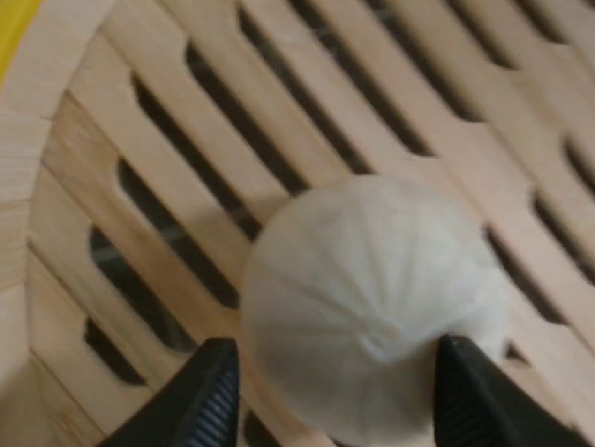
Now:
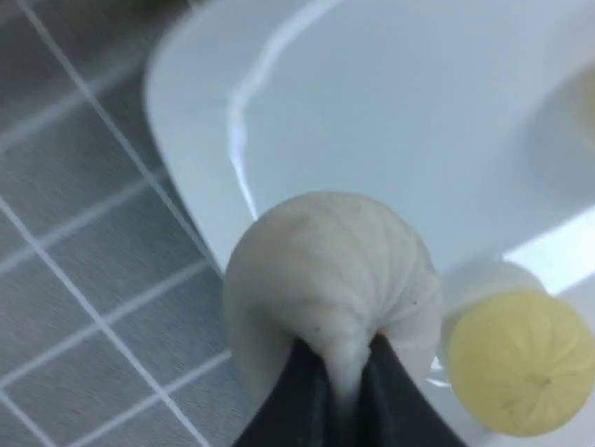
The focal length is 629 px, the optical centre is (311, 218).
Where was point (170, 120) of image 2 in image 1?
out of view
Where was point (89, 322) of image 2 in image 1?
out of view
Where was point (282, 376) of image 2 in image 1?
on the gripper
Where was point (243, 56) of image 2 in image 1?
out of view
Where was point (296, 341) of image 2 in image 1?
on the gripper
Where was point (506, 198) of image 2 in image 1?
out of view
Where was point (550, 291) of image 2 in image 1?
out of view
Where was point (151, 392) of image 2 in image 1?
out of view
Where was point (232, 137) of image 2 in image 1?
out of view
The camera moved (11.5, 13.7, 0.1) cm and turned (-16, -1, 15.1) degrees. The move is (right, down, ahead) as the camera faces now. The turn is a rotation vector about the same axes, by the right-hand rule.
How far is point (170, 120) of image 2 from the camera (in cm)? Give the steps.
In image 1: out of view, so can't triangulate
Depth ≈ 20.4 cm
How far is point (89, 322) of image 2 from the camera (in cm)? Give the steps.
In image 1: out of view, so can't triangulate
Depth ≈ 24.0 cm
